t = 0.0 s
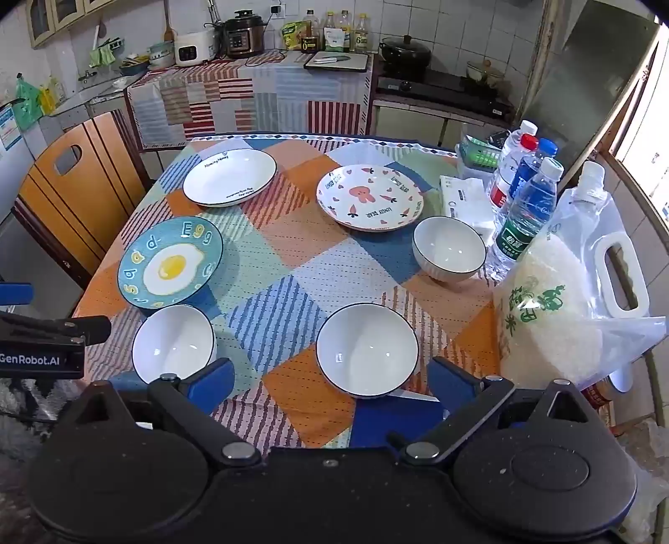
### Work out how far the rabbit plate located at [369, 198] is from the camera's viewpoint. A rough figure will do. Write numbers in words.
Fifty-eight centimetres.

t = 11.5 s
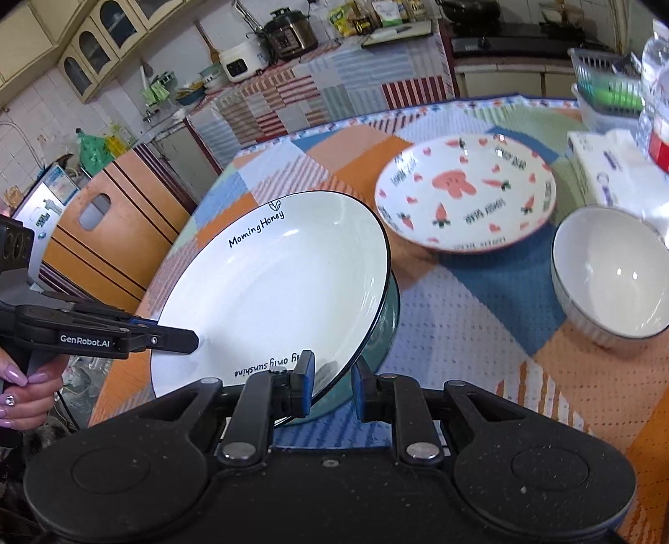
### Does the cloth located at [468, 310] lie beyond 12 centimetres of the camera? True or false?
True.

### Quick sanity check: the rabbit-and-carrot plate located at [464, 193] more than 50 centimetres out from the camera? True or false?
False.

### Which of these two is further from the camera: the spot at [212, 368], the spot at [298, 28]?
The spot at [298, 28].

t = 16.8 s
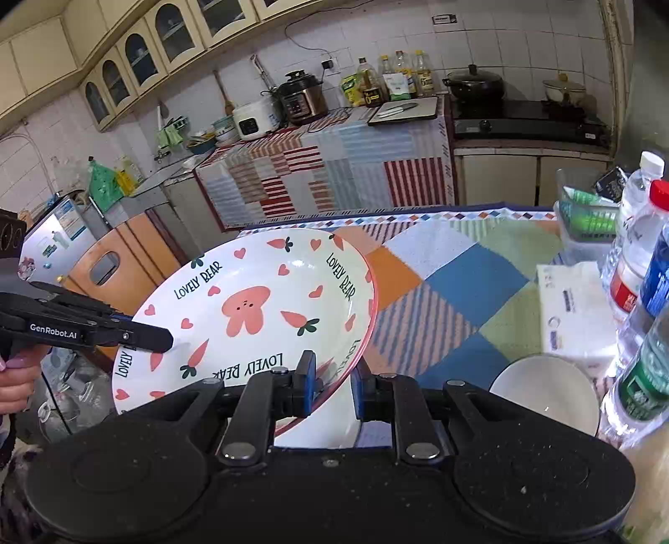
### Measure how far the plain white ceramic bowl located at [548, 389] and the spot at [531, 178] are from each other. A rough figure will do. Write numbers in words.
One hundred thirteen centimetres.

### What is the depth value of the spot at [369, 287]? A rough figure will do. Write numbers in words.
Seventeen centimetres.

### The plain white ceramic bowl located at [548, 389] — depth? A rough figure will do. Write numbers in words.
Twenty-four centimetres.

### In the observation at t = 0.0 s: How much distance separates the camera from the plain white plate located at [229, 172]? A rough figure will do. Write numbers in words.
Sixty-four centimetres.

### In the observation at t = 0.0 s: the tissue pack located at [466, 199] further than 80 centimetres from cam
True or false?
False.

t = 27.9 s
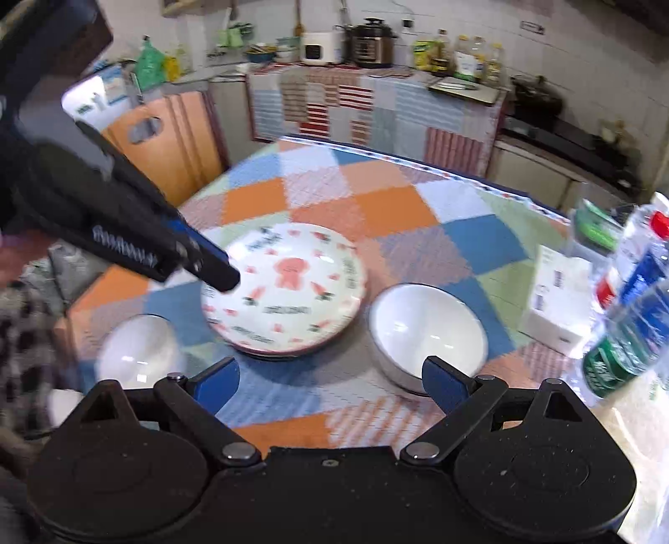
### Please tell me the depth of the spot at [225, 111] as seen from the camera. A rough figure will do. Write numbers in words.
One hundred seventy-one centimetres.

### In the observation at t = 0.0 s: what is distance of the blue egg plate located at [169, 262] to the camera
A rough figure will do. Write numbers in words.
Forty-nine centimetres.

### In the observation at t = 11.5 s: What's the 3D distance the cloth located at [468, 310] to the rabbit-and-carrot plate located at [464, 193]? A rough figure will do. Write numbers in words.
Fourteen centimetres.

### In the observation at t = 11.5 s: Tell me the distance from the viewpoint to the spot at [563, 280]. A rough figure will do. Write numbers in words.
Sixteen centimetres.

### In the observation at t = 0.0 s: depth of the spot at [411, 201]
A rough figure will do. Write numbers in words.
Fifty-six centimetres.

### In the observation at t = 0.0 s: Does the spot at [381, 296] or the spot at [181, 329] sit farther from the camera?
The spot at [381, 296].

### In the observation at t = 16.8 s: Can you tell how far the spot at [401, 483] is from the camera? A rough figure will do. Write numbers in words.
Five centimetres.

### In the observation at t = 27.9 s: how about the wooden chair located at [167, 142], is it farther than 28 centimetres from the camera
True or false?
True.

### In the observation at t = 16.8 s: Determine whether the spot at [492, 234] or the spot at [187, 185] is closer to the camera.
The spot at [492, 234].

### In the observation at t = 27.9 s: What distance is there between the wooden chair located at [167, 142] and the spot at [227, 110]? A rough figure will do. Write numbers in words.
One hundred thirty centimetres.

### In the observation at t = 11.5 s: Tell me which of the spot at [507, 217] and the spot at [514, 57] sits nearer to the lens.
The spot at [507, 217].

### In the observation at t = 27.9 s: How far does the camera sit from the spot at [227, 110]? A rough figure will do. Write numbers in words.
One hundred sixty-nine centimetres.

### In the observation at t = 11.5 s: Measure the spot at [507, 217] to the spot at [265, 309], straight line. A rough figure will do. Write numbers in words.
Twenty-four centimetres.

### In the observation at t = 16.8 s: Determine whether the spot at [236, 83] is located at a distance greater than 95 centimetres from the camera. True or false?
True.

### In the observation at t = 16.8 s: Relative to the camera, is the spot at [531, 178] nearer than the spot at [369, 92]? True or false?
True.

